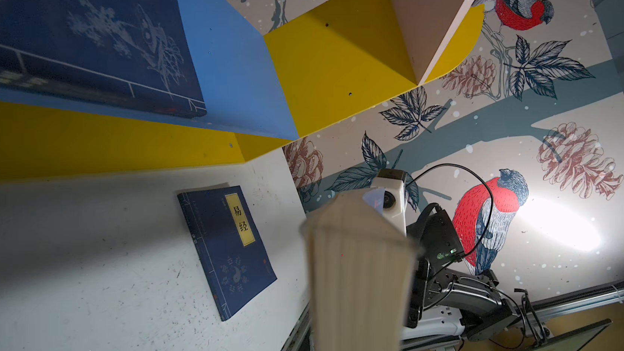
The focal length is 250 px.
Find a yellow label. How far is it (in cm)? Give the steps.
Location: (233, 199)
Edge pixels: (231, 194), (249, 243)
Apparent span = sqrt((249 - 231)**2 + (243 - 194)**2) = 52 px
Real span ~ 9.1 cm
Distance from the camera = focal length * real span / apparent span = 250 * 9.1 / 52 = 43.8 cm
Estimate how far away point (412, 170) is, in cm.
79.3
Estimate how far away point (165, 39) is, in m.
0.190
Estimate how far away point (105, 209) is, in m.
0.269
